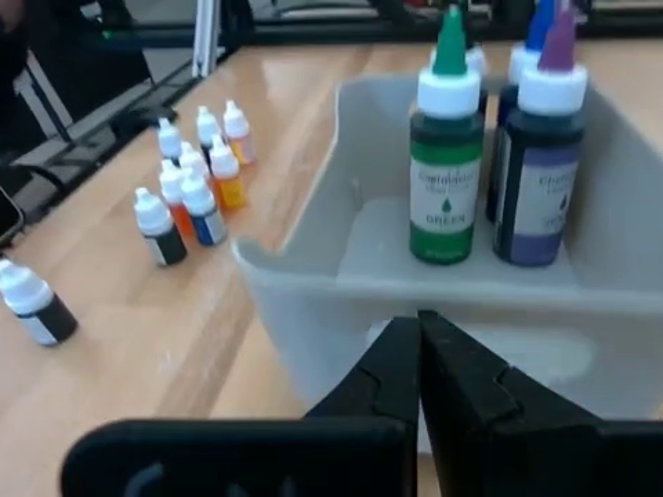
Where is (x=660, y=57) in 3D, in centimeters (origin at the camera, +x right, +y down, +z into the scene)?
(35.0, -20.4, 44.6)

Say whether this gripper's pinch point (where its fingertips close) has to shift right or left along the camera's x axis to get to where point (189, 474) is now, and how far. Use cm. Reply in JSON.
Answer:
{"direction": "left", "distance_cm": 3.3}

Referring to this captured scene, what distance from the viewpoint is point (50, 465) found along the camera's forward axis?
190mm

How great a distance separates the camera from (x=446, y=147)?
19.6cm

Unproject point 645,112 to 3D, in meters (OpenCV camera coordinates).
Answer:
(0.268, -0.116, 0.359)

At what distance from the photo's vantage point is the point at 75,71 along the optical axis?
2543 millimetres

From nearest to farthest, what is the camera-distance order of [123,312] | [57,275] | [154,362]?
[154,362]
[123,312]
[57,275]

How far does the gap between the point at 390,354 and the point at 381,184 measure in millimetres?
216

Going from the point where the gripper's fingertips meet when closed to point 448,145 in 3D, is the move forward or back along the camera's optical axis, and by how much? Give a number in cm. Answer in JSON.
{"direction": "forward", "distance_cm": 8.8}

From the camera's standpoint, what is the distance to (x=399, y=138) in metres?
0.272

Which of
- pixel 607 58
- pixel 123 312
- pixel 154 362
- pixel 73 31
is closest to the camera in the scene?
pixel 154 362

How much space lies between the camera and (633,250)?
172 mm

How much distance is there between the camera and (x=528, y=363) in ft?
0.387

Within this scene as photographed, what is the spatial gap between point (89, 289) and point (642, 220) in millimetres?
284

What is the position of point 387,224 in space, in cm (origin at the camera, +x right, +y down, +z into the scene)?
(3.5, -1.5, 27.6)

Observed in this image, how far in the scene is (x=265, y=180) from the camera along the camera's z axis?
1.127 ft

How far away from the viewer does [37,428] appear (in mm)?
205

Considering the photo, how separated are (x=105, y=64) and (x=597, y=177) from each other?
121.18 inches

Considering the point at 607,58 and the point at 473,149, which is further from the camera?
the point at 607,58

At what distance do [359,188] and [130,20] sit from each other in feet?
1.902

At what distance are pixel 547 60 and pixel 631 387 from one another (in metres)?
0.135

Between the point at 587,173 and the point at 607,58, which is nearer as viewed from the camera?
the point at 587,173

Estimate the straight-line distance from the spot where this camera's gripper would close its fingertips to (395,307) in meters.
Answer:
0.009

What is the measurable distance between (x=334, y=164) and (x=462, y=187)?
0.072 m

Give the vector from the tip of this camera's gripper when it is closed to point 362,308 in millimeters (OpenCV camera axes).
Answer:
(-13, -4, 8)

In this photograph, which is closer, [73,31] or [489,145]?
[489,145]

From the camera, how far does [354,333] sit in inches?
4.80
